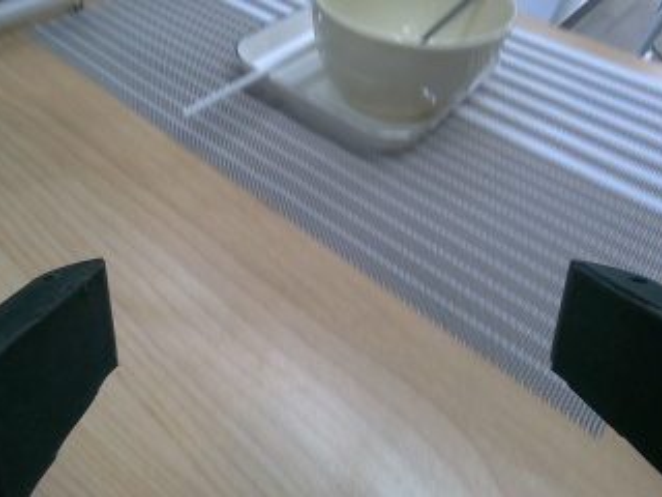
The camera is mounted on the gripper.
how far away is the white square plate seen at column 340, row 110 from the camera in this shot
Give it in mm. 295 mm
Is it the cream bowl seen at column 402, row 63 or the point at column 617, row 158 that's closer to the camera? The cream bowl seen at column 402, row 63
Tell me how far into the scene the point at column 371, row 338 sits, measured from the camera. Give it in mm. 201 mm
Distance of the point at column 518, row 253 from the lens? Give it in mm. 241 mm
